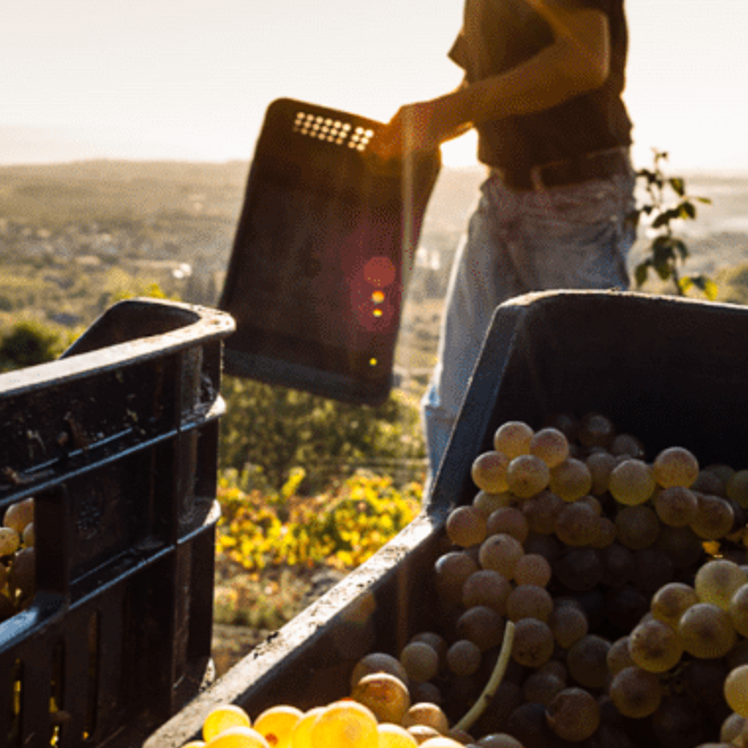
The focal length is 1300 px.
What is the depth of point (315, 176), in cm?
249.8
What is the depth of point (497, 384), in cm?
136.0
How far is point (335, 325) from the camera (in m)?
2.54
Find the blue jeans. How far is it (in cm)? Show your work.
Position in the image: (522, 266)
Edge pixels: (422, 416), (626, 170)
Apparent size = sqrt((626 - 422)^2 + (416 - 170)^2) = 320 px
Real size ≈ 60.9 cm
Distance = focal length * real size / apparent size = 1300 * 60.9 / 320 = 247.4 cm
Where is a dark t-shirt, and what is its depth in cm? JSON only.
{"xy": [518, 28], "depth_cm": 229.3}
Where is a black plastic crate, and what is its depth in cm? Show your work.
Position in the image: (323, 254)
Edge pixels: (310, 392), (335, 109)
Apparent size = sqrt((335 - 310)^2 + (392 - 109)^2) = 284 px
Real size ≈ 54.8 cm
Distance = focal length * real size / apparent size = 1300 * 54.8 / 284 = 250.8 cm
